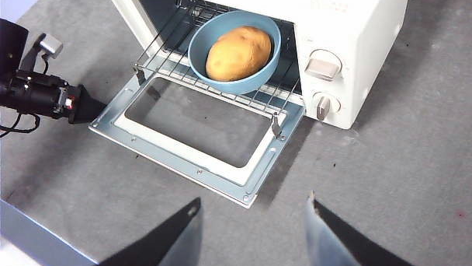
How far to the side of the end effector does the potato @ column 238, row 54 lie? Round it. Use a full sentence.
The left-right offset of the potato @ column 238, row 54 with respect to the end effector is 2cm to the left.
